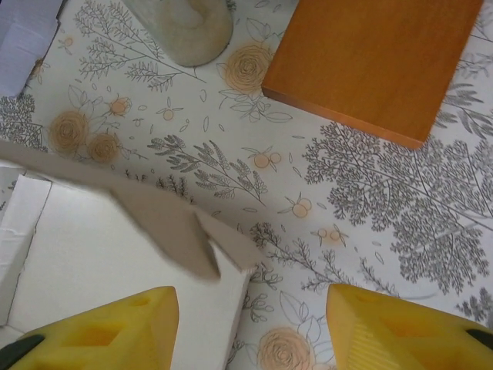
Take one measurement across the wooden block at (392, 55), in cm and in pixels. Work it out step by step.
Actual size ≈ 11.8 cm
Endpoints: (292, 19), (451, 76)
Size in the image = √((451 - 292)² + (76 - 19)²) = 169 px
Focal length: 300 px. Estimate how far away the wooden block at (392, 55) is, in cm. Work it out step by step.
Depth = focal length · actual size / size in the image = 300 · 11.8 / 169 = 20.9 cm
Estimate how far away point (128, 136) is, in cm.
25.8
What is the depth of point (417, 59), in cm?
20.3
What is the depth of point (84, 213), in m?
0.26
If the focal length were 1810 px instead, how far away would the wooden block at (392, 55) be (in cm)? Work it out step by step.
Depth = focal length · actual size / size in the image = 1810 · 11.8 / 169 = 126.4 cm
